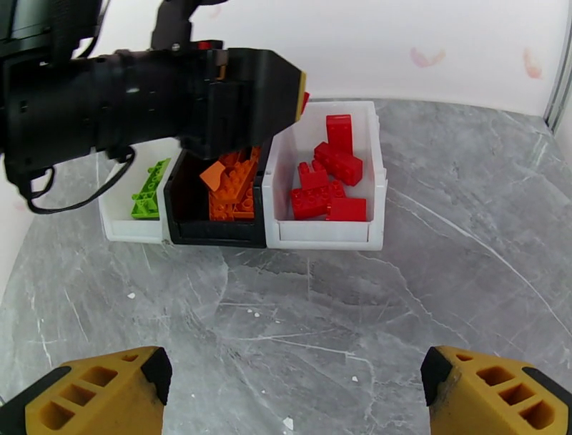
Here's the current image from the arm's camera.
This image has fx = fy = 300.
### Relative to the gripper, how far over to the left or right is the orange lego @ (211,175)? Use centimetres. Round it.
That's 10 centimetres to the left.

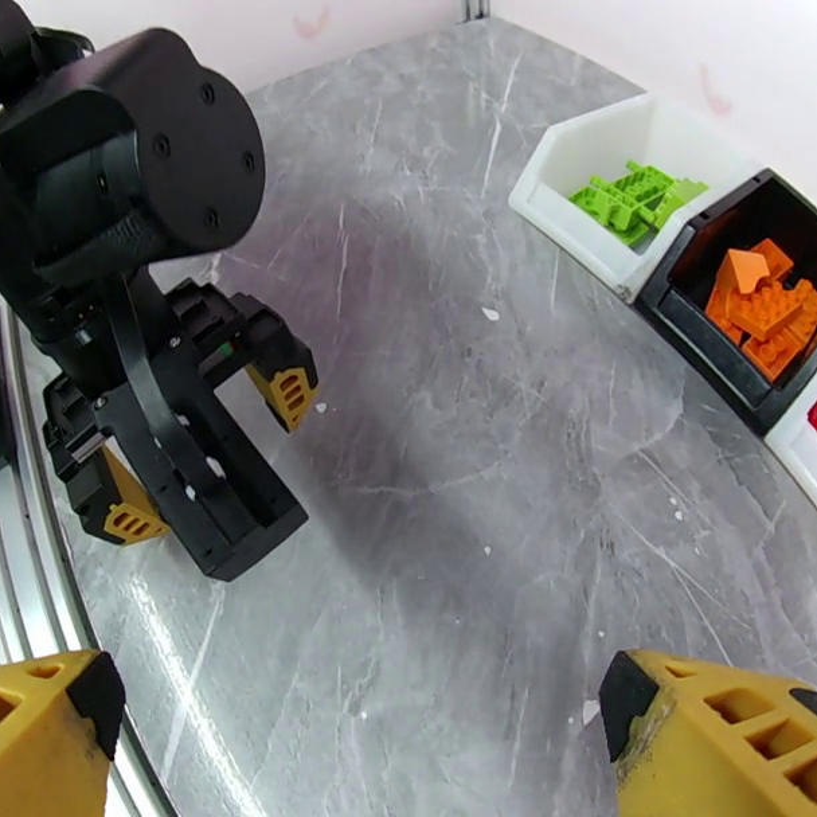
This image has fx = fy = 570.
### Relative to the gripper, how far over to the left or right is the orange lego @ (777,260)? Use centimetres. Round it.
That's 33 centimetres to the right.

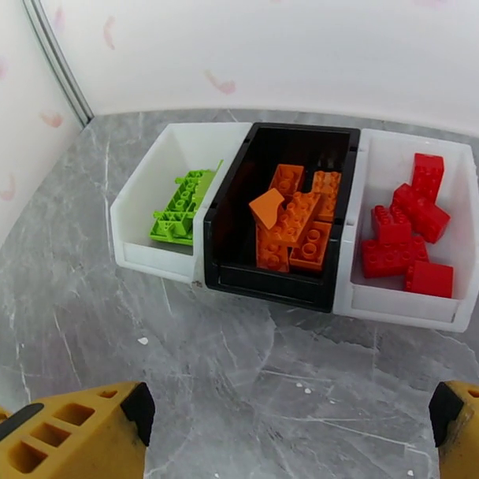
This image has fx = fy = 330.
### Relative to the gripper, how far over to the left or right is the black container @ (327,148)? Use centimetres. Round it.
That's 4 centimetres to the right.

